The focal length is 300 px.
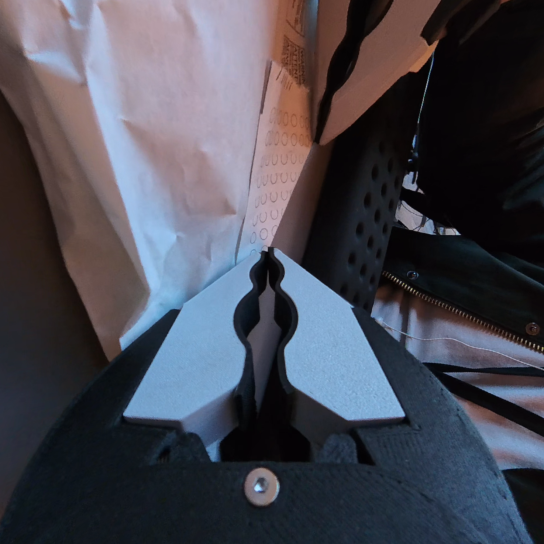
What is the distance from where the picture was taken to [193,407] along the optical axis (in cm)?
6.6

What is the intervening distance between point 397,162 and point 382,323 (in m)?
0.171

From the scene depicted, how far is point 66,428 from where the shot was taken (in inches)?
2.43

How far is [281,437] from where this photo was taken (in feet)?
0.541

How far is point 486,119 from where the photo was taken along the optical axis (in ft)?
0.885

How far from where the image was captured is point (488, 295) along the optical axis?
0.317 metres

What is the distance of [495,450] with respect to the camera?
0.271 meters

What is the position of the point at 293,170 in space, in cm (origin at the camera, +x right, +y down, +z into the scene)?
(1.2, -5.5, 16.5)

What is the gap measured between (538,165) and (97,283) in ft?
1.349

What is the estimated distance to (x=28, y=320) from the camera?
8.1 centimetres

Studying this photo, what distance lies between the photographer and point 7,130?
7.4 centimetres

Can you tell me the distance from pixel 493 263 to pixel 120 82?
374 millimetres

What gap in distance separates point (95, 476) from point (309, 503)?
3.9cm

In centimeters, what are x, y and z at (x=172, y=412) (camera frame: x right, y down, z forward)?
(-2.2, 3.1, 6.5)

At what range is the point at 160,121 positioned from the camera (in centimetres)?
7.8

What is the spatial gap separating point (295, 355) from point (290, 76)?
135mm

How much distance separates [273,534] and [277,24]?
0.169 m

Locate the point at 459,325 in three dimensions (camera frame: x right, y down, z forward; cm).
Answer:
(20.2, 5.9, 32.0)
